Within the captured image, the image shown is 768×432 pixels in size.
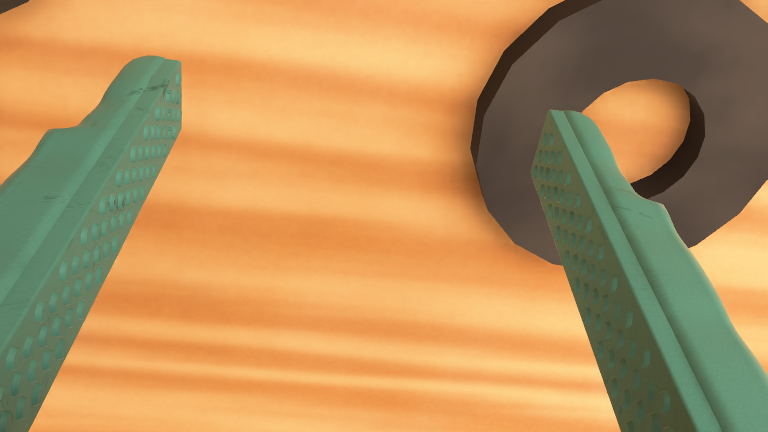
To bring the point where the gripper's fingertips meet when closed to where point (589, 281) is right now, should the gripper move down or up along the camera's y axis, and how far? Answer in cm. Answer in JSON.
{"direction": "down", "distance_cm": 3.4}

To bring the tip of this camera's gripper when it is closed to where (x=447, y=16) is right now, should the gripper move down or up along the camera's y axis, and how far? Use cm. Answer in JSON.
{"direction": "up", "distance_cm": 3.0}

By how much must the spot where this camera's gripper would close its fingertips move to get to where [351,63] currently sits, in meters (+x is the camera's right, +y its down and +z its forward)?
(-0.004, -0.019, 0.031)

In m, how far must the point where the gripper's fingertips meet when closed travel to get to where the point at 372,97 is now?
0.04

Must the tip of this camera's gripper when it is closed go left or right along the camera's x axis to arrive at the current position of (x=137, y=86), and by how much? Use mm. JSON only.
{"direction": "left", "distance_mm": 43}

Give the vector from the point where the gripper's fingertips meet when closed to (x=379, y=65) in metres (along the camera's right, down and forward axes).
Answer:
(0.003, -0.019, 0.032)

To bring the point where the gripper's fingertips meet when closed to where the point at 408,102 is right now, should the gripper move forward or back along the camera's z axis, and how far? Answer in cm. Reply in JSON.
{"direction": "forward", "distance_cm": 3.9}

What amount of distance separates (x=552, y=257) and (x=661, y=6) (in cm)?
8.0

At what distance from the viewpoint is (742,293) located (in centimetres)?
25.5

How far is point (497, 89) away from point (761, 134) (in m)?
0.08

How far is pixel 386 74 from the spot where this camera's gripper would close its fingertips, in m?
0.04

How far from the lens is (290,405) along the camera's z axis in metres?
0.27

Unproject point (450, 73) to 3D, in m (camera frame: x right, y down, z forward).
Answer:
(0.018, -0.039, 0.201)

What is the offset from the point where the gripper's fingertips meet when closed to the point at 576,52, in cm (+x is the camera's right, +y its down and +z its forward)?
(5.4, -2.0, 2.3)

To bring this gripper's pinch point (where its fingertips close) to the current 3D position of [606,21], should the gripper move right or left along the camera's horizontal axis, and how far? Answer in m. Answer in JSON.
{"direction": "right", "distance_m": 0.061}

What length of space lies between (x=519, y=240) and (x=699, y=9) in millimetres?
80

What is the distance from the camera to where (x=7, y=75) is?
0.632ft

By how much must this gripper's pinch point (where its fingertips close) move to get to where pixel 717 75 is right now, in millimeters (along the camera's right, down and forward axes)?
(94, -15, 30)

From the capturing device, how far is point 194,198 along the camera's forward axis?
0.714 ft

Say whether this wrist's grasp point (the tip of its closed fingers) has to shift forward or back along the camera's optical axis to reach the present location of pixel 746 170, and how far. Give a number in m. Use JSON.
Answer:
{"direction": "forward", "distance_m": 0.048}
